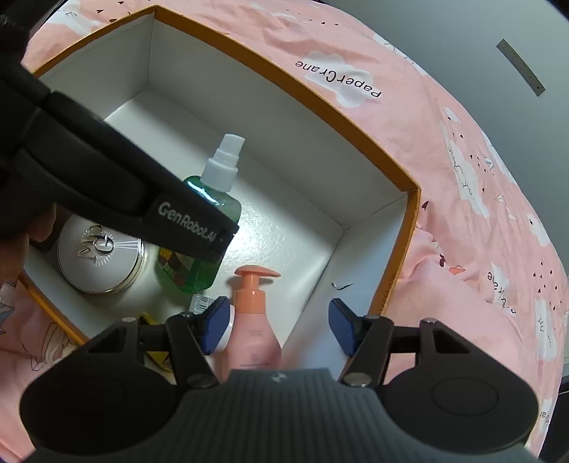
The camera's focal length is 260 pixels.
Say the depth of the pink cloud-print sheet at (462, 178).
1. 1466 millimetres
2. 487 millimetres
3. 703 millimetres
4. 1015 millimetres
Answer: 2. 487 millimetres
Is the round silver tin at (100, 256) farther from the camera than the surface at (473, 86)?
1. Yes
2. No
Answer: 2. No
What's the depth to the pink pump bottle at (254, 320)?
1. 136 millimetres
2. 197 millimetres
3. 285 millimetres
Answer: 2. 197 millimetres
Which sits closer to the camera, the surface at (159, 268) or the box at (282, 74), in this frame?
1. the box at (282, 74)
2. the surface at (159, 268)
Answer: 1. the box at (282, 74)
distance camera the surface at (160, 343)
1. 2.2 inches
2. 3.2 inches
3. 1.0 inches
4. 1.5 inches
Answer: 2. 3.2 inches
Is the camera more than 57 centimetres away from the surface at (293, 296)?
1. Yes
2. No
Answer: 2. No
